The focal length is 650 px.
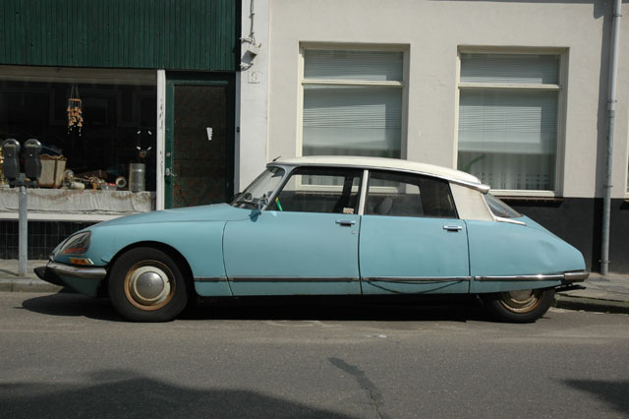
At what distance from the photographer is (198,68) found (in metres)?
10.4

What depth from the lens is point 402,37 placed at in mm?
10305

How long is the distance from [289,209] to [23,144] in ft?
21.2

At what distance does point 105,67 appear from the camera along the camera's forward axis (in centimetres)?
1042

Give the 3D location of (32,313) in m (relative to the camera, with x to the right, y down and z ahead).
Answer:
(-2.90, 1.07, 6.67)

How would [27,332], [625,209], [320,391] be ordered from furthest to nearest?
[625,209] → [27,332] → [320,391]

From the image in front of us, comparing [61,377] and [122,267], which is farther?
[122,267]

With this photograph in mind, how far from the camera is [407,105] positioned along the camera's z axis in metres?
10.4

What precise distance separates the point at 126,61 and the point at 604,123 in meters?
7.63

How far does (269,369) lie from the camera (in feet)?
15.8

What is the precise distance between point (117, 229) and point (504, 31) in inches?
277

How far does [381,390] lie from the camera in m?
4.38

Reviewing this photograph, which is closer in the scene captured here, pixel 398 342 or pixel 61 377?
pixel 61 377

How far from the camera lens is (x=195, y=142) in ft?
34.6

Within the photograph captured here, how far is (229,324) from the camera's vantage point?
21.0 ft

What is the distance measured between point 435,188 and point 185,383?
10.7 feet

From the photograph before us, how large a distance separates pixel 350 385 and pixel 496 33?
751 centimetres

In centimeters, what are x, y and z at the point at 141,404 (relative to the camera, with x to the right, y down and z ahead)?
(-107, 120, 399)

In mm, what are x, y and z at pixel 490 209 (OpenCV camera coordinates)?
(1769, -5, 6492)

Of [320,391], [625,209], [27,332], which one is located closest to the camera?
[320,391]

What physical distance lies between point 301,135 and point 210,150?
4.93 ft

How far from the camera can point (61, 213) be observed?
410 inches

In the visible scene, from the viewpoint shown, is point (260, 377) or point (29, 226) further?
point (29, 226)
